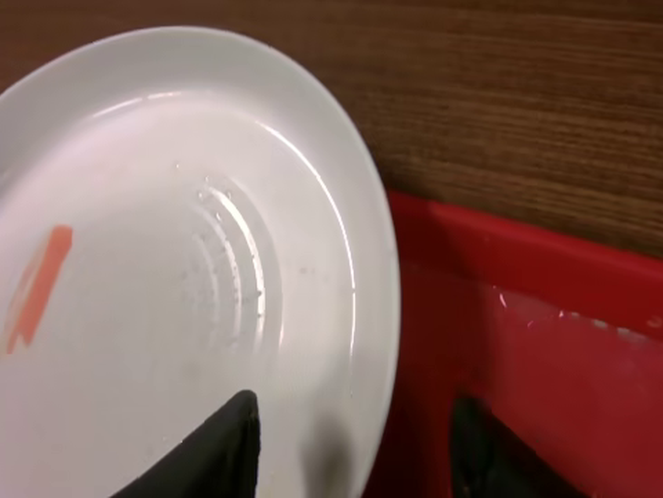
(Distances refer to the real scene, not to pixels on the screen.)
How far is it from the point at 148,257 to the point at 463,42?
13.7 centimetres

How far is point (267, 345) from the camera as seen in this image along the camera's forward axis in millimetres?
127

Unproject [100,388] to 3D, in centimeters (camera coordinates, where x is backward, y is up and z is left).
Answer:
(-14.2, -4.3, 7.1)

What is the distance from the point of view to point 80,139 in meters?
0.170

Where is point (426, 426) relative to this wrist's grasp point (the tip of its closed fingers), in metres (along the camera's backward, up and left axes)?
(-0.018, -0.011, -0.019)

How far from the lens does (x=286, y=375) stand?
121mm

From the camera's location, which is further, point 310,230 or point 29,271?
point 29,271

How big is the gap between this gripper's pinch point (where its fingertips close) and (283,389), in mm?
31

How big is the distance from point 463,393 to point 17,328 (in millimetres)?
149

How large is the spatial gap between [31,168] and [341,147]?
126mm

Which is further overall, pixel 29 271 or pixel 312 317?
pixel 29 271

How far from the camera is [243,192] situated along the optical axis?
0.142 metres

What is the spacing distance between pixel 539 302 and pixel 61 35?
0.272 meters

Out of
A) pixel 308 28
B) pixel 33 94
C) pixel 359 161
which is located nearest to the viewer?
pixel 359 161

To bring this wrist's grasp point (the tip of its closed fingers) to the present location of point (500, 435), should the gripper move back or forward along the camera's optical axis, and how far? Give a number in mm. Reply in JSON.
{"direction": "back", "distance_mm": 24}

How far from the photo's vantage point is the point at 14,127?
6.56 inches

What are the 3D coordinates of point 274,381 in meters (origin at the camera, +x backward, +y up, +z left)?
(-0.122, -0.036, 0.015)

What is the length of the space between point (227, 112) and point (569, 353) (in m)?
0.125

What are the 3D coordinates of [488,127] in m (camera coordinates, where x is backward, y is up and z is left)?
(-0.147, 0.041, -0.053)

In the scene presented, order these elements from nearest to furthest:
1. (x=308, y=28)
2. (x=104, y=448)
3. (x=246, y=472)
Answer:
(x=246, y=472)
(x=104, y=448)
(x=308, y=28)

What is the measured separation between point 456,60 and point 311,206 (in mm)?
84

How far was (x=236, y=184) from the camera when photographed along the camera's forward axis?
14.4cm

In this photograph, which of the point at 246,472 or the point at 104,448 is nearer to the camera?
the point at 246,472

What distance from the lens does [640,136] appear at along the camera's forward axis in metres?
0.131

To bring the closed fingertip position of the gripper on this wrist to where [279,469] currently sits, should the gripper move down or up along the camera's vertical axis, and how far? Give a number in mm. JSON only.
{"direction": "down", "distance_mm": 21}

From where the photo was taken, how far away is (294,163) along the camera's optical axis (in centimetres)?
13.6

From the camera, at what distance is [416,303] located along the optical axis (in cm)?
12.6
